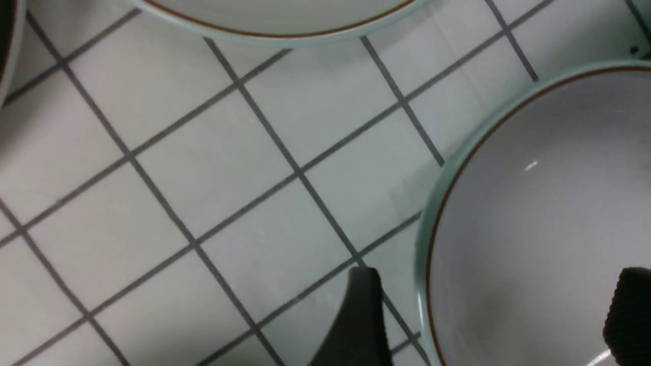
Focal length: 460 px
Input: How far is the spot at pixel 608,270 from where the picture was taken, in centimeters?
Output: I'd estimate 18.3 centimeters.
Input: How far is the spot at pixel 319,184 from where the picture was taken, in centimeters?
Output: I'd estimate 17.2 centimeters.
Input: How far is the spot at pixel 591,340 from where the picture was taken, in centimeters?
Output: I'd estimate 18.4 centimeters.
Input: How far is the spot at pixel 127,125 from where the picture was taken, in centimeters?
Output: I'd estimate 16.3 centimeters.
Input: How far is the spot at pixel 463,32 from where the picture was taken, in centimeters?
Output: I'd estimate 17.2 centimeters.
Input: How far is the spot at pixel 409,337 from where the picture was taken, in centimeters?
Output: I'd estimate 18.2 centimeters.
